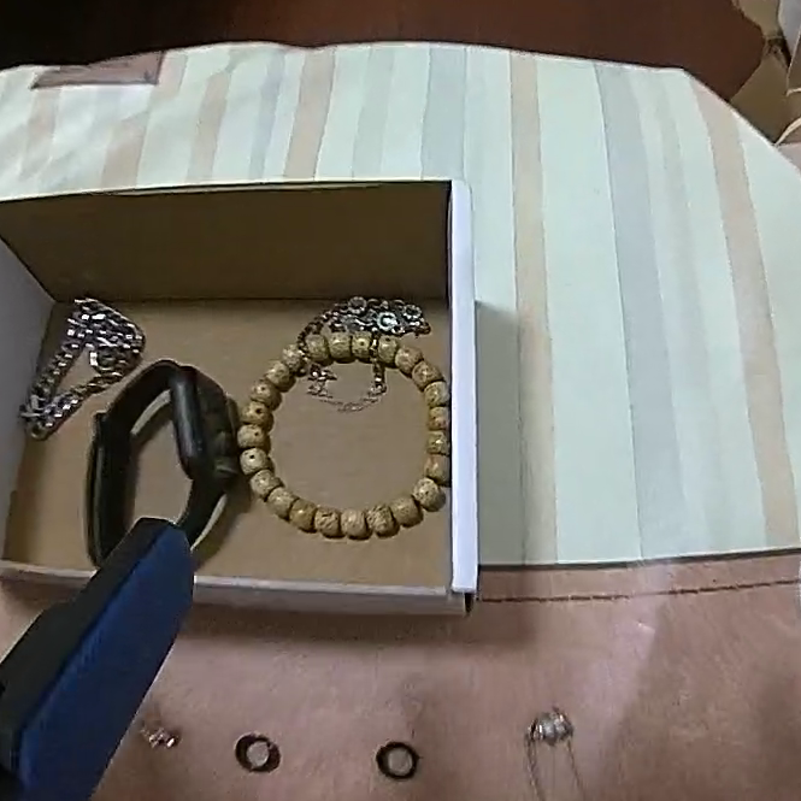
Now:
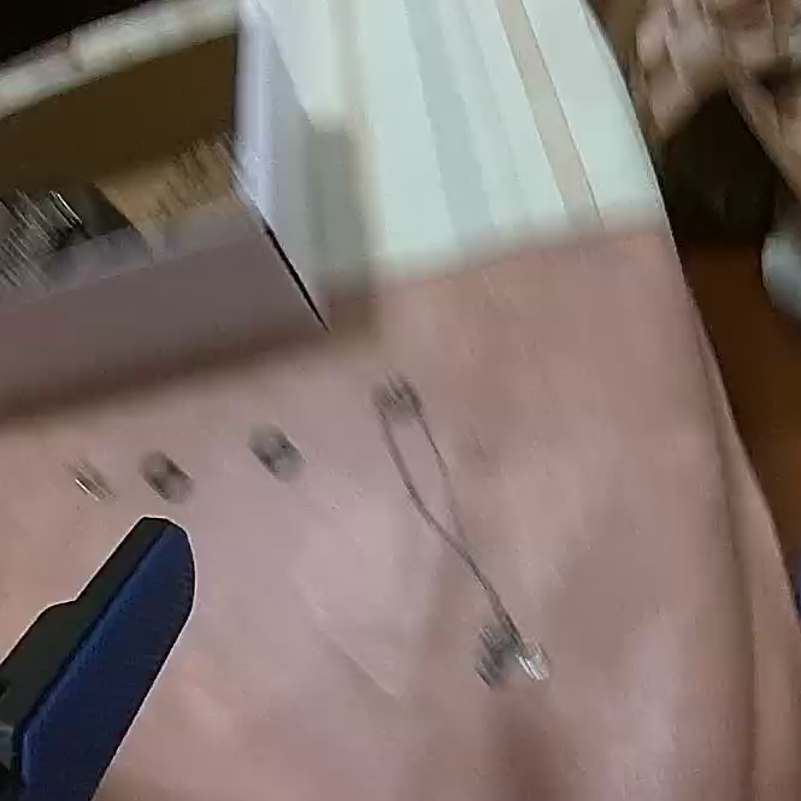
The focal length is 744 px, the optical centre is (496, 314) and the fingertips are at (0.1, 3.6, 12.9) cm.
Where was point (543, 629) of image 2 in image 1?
out of view
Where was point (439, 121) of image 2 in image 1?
[637, 357]
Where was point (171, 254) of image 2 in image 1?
[335, 587]
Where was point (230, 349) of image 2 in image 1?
[351, 617]
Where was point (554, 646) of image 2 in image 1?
out of view
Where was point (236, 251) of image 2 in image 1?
[414, 596]
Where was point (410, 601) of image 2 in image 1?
out of view
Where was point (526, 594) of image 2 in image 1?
out of view
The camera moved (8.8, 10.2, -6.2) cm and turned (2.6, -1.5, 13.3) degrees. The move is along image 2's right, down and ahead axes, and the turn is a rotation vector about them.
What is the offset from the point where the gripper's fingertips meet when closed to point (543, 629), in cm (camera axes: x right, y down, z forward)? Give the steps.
In image 1: out of view, so can't triangulate
Depth by eye ≈ 22.0 cm
Right of the camera ≈ 1.5 cm
Down from the camera ≈ 9.9 cm
Offset = (right, down, depth) - fingertips = (1.5, 9.9, 22.0) - (0.1, 3.6, 12.9) = (1.4, 6.3, 9.1) cm
Is that point where the fingertips would close? no
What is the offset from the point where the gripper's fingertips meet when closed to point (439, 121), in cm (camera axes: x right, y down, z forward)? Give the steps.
In image 1: (637, 357)
Lens distortion: small
With the camera's turn undone = (637, 357) rotated by (-2.6, 1.5, -13.3) degrees = (668, 355)
Disparity in y = 355 - 121 = 234 px
Pixels from centre = 355 - 314 = 41 px
Depth = (focal length · move down - pixels from centre · move ahead) / disparity = (744 · 10.2 - 41 · (-6.2)) / 234 = (7588.8 - (-254.2)) / 234 = 7843 / 234 = 33.5 cm
Right of the camera ≈ -2.6 cm
Down from the camera ≈ -9.0 cm
Offset = (right, down, depth) - fingertips = (-2.6, -9.0, 33.5) - (0.1, 3.6, 12.9) = (-2.7, -12.6, 20.6) cm
Is that point where the fingertips would close? no
